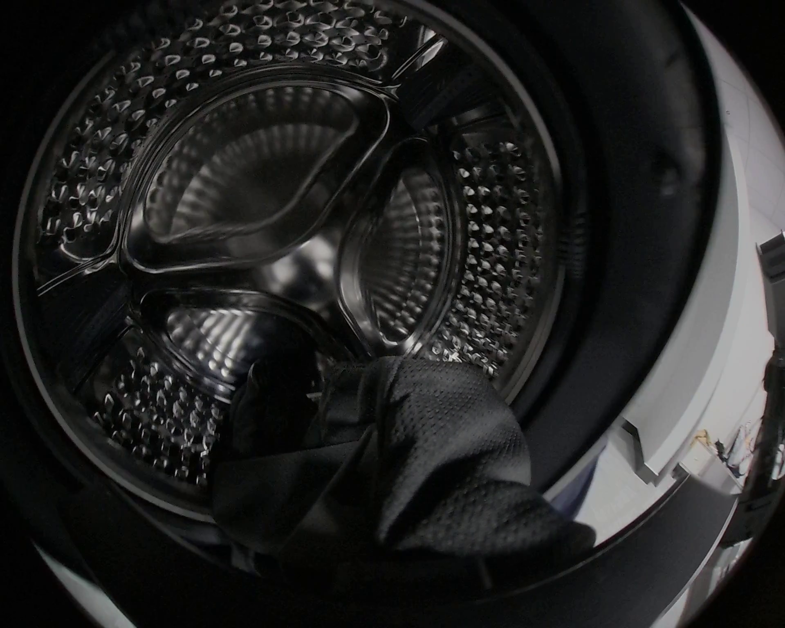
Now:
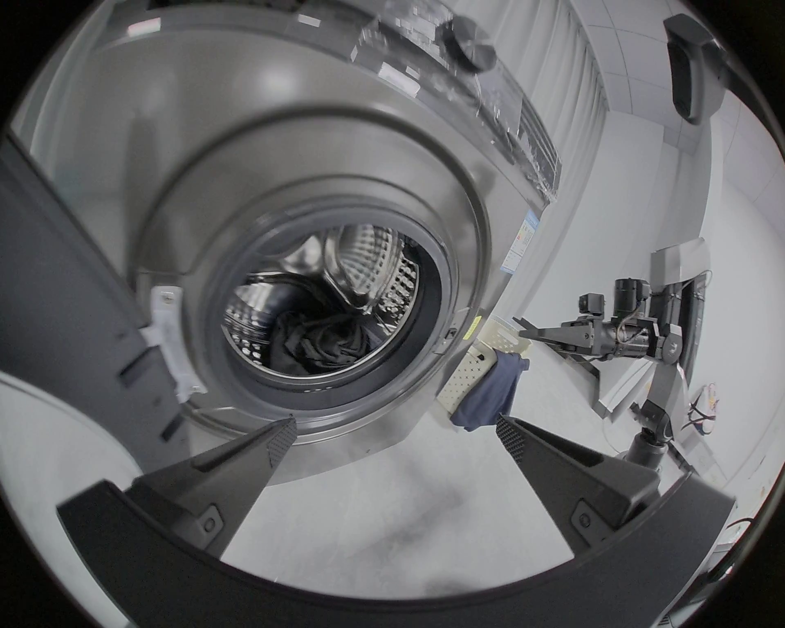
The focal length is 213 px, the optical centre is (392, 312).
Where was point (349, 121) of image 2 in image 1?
out of view
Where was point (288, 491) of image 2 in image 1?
out of view
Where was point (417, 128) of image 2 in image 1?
out of view
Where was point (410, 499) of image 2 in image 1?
out of view
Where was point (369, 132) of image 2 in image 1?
out of view
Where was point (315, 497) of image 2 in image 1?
out of view
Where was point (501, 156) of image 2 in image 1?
out of view
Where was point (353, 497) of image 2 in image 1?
out of view
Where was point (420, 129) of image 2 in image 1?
out of view
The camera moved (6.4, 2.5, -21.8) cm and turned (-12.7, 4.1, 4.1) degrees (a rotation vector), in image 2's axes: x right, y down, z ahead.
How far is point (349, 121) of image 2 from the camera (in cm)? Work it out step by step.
In image 1: out of view, so can't triangulate
Estimated depth ≈ 12.1 cm
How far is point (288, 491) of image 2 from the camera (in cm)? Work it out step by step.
In image 1: out of view, so can't triangulate
Estimated depth ≈ 39.7 cm
